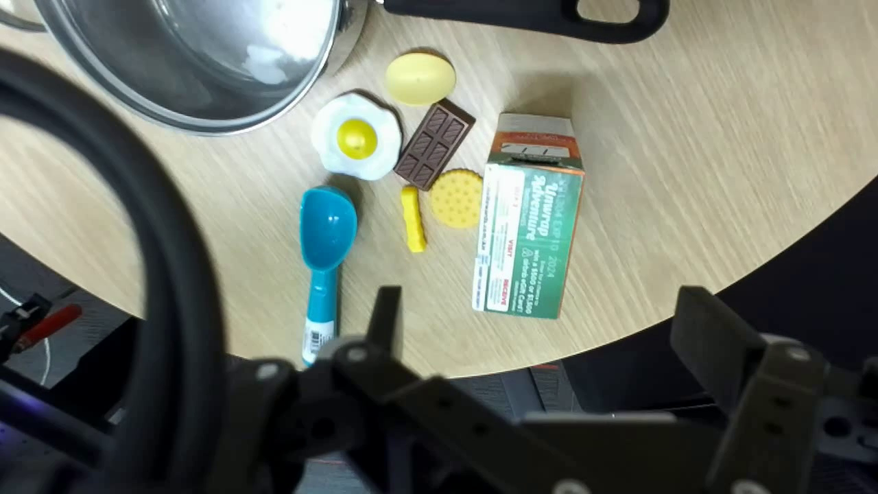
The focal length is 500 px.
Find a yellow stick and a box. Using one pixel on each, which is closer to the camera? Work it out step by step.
Yellow stick: pixel (413, 220), depth ≈ 39.6 cm
Box: pixel (527, 240), depth ≈ 26.9 cm
Comparison: 26.9 < 39.6
Closer: box
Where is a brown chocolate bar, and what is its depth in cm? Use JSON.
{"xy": [436, 145], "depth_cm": 36.8}
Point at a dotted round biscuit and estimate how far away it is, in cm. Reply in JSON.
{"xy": [457, 200], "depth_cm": 38.9}
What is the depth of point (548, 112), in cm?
35.7
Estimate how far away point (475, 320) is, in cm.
44.0
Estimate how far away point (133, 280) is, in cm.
47.0
